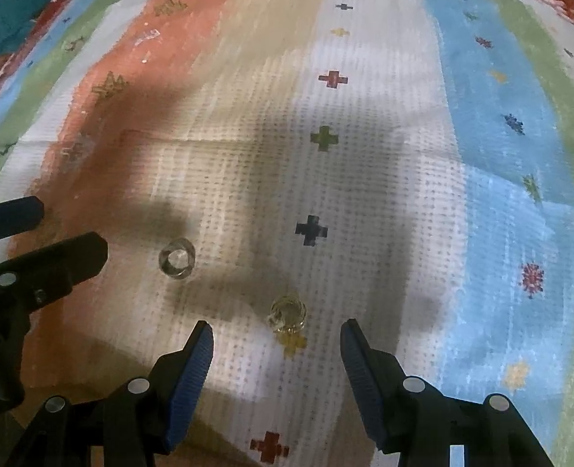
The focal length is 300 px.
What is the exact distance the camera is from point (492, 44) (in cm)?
20.1

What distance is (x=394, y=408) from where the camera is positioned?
0.068m

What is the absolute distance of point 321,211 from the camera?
15.7cm

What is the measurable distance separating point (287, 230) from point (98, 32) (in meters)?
0.356

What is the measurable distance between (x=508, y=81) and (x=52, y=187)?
0.387 metres

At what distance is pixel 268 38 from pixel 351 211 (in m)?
0.166

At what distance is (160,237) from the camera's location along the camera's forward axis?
0.533 feet

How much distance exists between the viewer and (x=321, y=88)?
185 mm

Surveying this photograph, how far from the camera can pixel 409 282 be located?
13.9 centimetres

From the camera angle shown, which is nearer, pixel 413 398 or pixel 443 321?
pixel 413 398

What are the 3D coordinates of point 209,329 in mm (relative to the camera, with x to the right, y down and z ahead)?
(-31, 38, 113)

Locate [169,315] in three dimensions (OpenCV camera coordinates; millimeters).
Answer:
(-63, 43, 147)

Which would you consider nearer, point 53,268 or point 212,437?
point 53,268

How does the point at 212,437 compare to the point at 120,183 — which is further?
the point at 120,183

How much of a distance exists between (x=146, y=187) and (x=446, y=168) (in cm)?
18.3

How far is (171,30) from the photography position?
0.748ft

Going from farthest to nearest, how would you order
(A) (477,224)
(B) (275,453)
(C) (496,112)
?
(C) (496,112) → (A) (477,224) → (B) (275,453)

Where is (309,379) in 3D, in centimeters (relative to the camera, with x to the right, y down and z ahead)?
(1.1, 6.9, 13.2)

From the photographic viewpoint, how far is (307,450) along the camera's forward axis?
0.119 m

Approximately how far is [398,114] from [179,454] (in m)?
0.238

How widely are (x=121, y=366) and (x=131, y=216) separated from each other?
0.091m

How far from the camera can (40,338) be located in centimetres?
13.9

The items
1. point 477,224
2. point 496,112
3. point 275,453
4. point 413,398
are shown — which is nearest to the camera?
point 413,398
